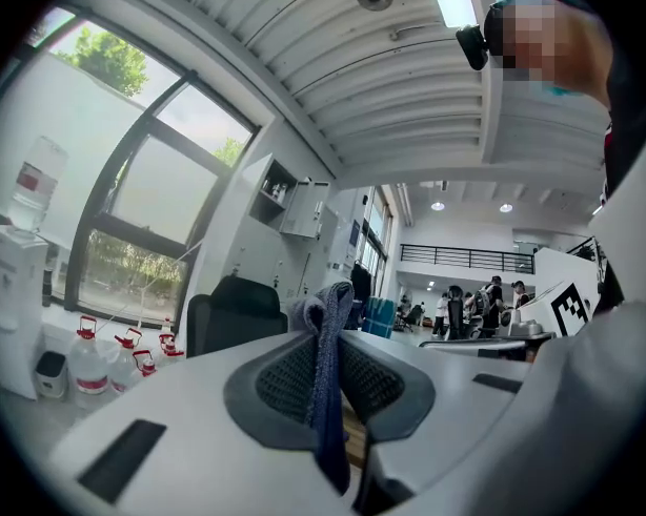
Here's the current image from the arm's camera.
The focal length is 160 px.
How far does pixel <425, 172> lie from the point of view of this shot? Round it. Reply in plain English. Depth: 163 centimeters.
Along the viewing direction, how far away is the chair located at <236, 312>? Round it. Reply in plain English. Looks like 75 centimeters.
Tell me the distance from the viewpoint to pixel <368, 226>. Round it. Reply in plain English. Close to 435 centimeters.
